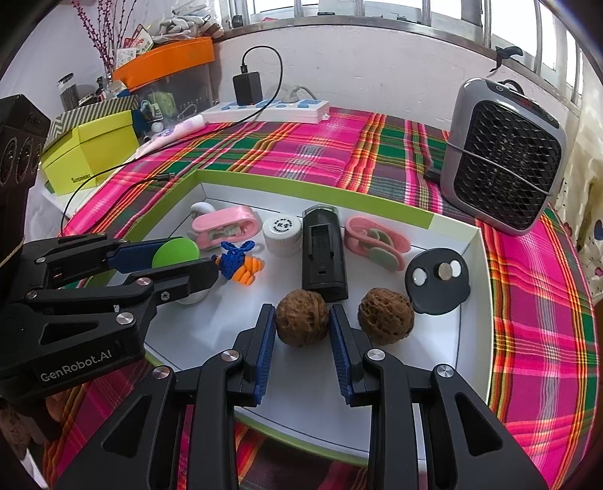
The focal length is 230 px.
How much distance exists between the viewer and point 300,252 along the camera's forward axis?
16.2 centimetres

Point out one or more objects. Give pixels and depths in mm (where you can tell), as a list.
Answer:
- black box (322, 256): 134 mm
- grey fan heater (505, 161)
- yellow box (90, 154)
- black disc (437, 279): 120 mm
- blue-and-orange knitted toy (241, 264): 143 mm
- brown walnut (301, 320): 103 mm

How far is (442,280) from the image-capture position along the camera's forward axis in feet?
0.389

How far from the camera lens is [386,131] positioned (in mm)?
313

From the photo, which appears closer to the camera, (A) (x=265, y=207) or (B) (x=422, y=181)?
(A) (x=265, y=207)

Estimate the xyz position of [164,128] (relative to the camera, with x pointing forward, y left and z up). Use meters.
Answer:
(0.433, 0.329, 0.302)

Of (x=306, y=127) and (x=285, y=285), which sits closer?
(x=285, y=285)

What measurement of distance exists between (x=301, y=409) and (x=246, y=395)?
0.050 metres

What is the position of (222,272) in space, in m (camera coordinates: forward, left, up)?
(0.143, 0.050, -0.013)

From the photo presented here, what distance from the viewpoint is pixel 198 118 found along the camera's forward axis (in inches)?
13.80

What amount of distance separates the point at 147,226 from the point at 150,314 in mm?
106

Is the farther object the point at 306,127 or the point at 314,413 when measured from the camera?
the point at 306,127

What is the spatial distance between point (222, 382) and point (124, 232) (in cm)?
22.0

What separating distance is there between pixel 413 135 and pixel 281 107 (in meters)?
0.224

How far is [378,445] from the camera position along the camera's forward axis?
4.1cm

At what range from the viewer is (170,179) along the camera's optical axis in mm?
253

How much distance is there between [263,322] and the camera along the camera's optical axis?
0.100 meters

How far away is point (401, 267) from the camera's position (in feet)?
0.452
